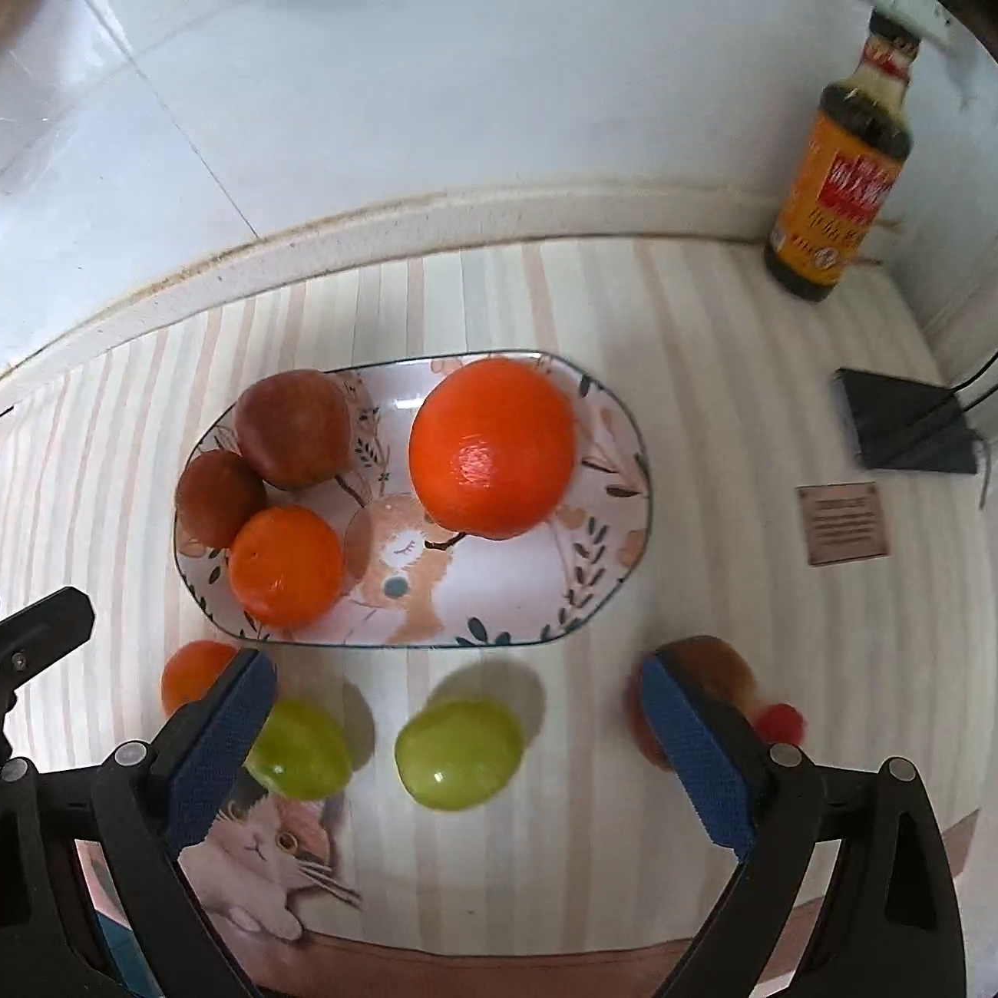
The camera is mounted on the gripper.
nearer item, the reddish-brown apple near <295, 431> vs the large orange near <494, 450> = the large orange
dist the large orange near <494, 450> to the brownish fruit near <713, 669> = 13cm
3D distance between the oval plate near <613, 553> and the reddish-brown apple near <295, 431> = 17cm
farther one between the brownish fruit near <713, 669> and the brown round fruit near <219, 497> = the brown round fruit
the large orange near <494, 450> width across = 7cm
